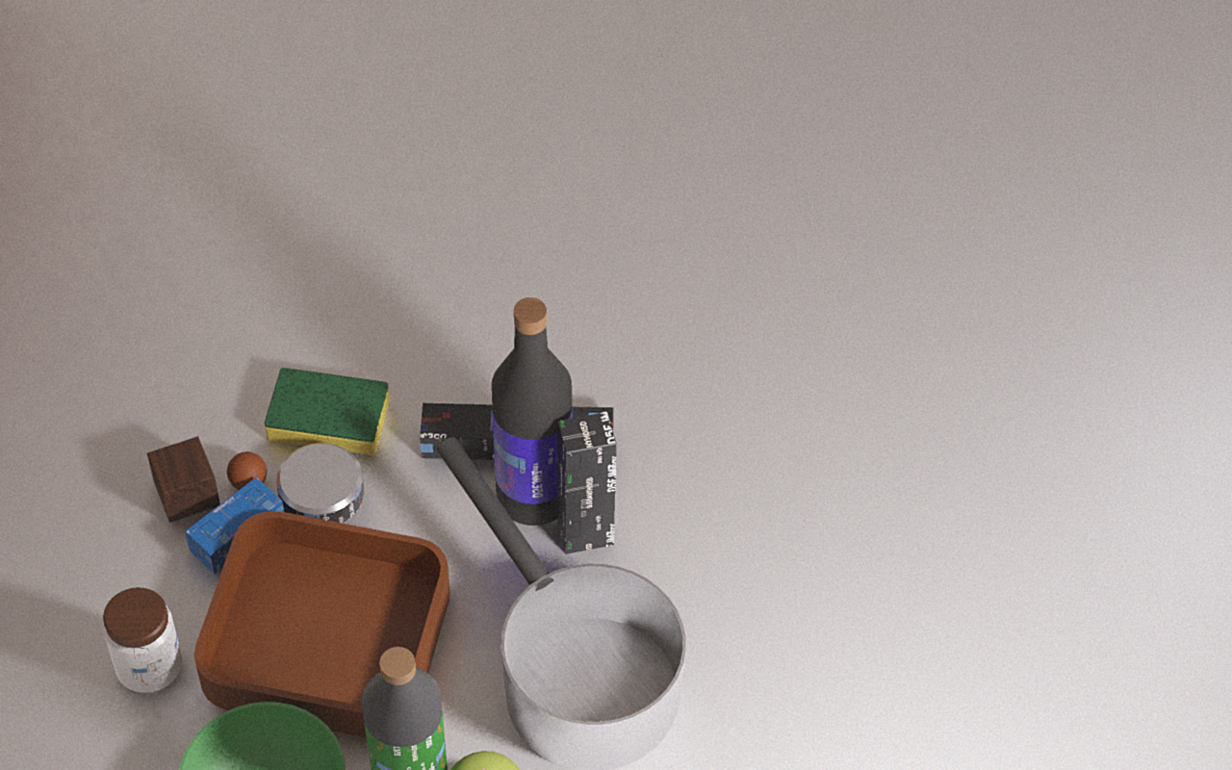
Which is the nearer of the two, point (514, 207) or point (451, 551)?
point (451, 551)

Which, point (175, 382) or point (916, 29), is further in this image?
point (916, 29)

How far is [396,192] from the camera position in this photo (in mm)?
2714

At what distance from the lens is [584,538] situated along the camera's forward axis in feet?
7.964

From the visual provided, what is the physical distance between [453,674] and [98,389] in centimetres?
50.2

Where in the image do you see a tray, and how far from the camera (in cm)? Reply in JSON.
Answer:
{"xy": [318, 614], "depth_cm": 239.6}

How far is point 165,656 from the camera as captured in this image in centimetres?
230.8

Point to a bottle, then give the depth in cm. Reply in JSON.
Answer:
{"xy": [403, 716], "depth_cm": 214.4}

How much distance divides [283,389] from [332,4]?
1.881 feet

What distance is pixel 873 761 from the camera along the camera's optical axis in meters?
2.316

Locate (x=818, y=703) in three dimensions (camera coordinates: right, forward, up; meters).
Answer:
(0.192, 2.351, -0.301)

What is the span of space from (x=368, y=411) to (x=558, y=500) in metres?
0.227

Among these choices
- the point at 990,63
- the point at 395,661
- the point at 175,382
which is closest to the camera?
the point at 395,661

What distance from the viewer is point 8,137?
2.752 m

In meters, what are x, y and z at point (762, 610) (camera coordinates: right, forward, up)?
(0.143, 2.410, -0.219)

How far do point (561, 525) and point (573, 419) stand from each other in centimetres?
15.6

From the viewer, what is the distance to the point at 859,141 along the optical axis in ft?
9.081

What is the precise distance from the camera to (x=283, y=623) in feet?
7.840

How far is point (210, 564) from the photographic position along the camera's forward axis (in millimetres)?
2413
